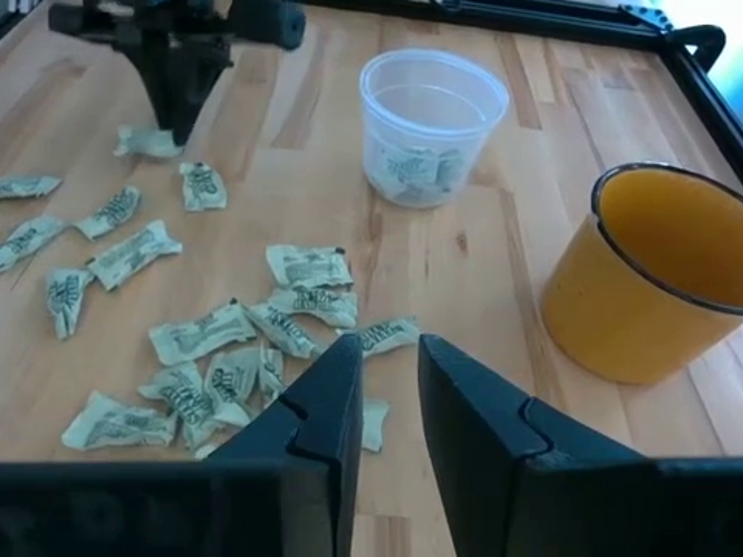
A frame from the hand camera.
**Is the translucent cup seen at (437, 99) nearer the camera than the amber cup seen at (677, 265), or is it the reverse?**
The amber cup

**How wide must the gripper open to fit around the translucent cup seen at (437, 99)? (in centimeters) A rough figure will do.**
9 cm

